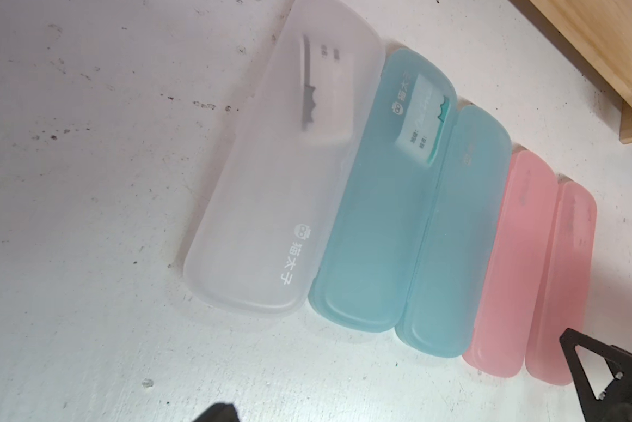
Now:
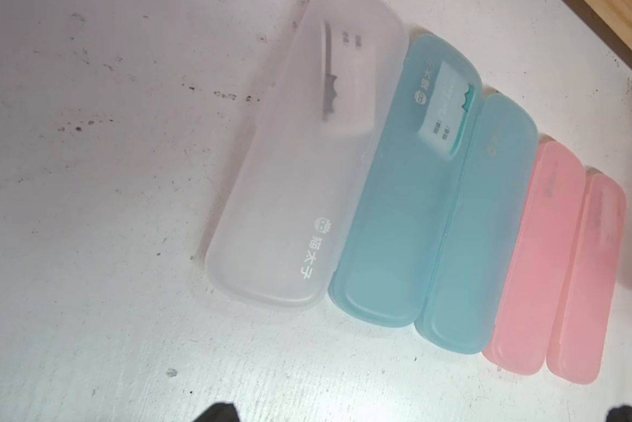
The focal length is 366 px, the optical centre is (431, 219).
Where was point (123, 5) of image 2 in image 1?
[102, 17]
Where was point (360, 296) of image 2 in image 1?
[341, 302]
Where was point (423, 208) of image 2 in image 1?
[401, 215]
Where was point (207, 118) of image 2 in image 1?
[185, 127]
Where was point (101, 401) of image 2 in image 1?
[73, 414]
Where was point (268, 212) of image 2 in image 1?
[248, 219]
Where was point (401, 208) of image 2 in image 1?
[380, 215]
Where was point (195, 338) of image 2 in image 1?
[172, 348]
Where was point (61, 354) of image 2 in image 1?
[31, 366]
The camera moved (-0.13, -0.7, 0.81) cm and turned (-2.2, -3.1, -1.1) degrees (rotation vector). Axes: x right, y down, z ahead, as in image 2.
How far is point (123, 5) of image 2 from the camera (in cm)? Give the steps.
Same point in image 1: (102, 17)
Lens distortion: small, but non-square pixels can throw off triangulation
Estimated depth: about 20.1 cm
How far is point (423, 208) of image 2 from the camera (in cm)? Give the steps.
Same point in image 1: (401, 215)
Lens distortion: small
With the camera's turn undone = (401, 215) rotated by (2.2, 3.1, 1.1) degrees = (421, 201)
Parallax in y = 201 - 208 = -7 px, too small to triangulate
Estimated depth: about 29.0 cm
